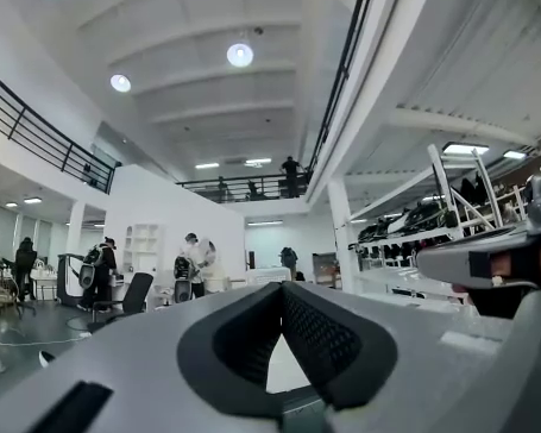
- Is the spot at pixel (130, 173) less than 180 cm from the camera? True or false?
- False
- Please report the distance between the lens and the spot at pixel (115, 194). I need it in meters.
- 3.984 m
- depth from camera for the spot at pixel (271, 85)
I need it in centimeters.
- 446.7 cm
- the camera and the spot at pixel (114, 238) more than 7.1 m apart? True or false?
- False
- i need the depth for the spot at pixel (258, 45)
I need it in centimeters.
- 331.3 cm
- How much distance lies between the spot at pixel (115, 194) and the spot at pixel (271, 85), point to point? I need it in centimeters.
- 536.3 cm
